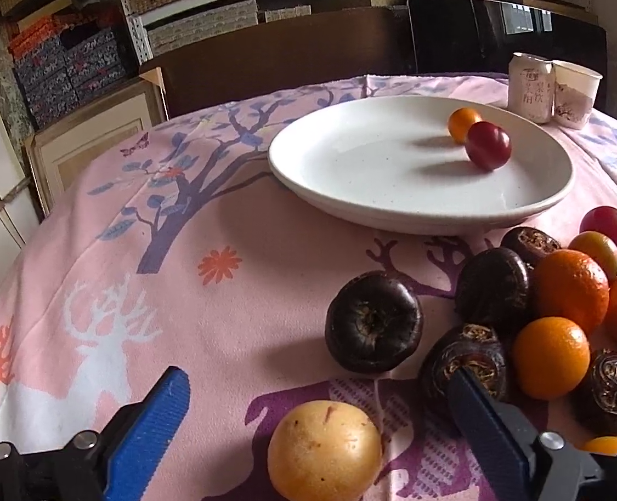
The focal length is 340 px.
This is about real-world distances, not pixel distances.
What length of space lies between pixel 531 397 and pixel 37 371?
288 millimetres

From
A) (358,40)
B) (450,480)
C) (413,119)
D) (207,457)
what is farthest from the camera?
(358,40)

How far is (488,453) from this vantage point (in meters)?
0.07

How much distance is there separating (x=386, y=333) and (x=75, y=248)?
29.7cm

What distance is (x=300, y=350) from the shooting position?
6.40 inches

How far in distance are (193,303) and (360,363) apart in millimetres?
114

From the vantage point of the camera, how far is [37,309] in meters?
0.21

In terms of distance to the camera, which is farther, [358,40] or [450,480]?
[358,40]

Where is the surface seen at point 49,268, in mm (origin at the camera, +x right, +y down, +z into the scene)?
(-247, 11, 252)

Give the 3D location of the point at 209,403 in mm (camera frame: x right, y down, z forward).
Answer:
(-48, 73, 146)

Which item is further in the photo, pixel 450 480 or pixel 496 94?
pixel 496 94

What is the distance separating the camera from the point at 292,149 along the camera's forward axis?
0.950 feet

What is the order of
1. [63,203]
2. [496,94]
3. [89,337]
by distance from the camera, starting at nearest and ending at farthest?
[89,337]
[63,203]
[496,94]

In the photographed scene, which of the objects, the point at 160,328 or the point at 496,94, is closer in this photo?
the point at 160,328

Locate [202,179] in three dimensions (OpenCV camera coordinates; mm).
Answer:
(-109, -75, 334)

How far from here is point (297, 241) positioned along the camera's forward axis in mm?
227

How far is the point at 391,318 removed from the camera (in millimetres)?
138

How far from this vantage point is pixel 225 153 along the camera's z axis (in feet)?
1.22

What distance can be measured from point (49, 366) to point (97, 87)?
4.302ft

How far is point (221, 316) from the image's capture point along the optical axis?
0.19 metres

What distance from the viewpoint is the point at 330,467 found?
91 millimetres

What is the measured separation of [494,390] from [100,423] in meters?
0.19

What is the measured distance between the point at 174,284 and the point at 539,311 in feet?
0.71
